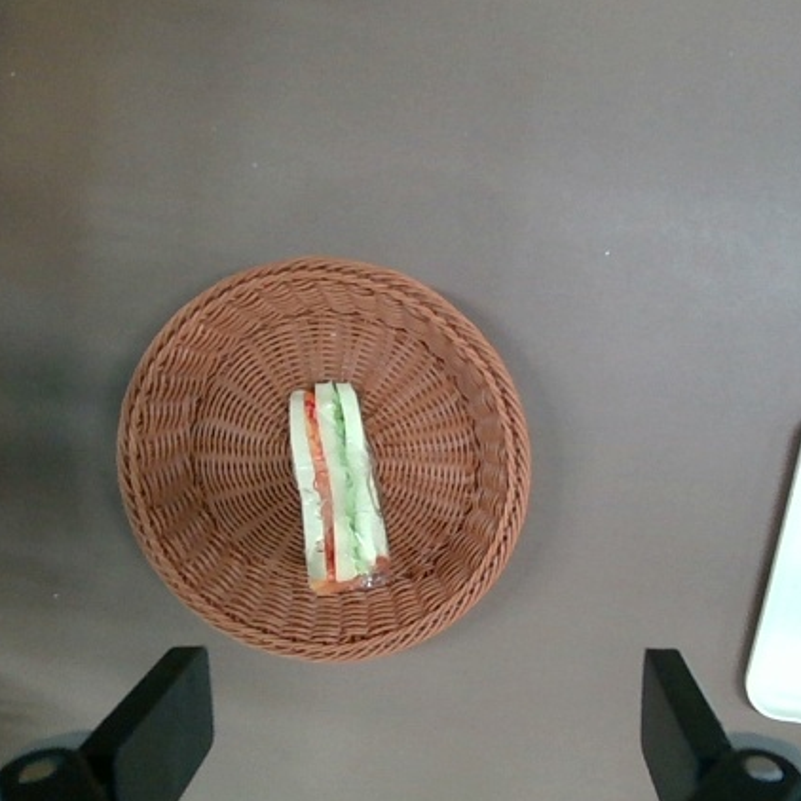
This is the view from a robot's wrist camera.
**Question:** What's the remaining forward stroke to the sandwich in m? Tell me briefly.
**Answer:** About 0.324 m.

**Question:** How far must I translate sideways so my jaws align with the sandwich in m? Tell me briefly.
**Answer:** 0.087 m left or so.

